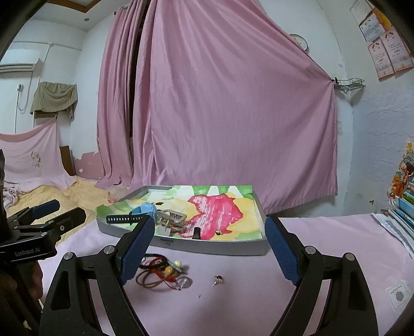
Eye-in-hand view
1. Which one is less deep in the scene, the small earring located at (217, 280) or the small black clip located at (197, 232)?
small earring
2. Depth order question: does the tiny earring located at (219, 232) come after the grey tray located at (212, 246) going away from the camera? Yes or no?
Yes
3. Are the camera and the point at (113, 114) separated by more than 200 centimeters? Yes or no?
No
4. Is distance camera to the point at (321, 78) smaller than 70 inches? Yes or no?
Yes
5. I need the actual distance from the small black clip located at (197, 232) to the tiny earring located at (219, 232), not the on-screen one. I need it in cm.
4.2
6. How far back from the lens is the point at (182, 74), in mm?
1010
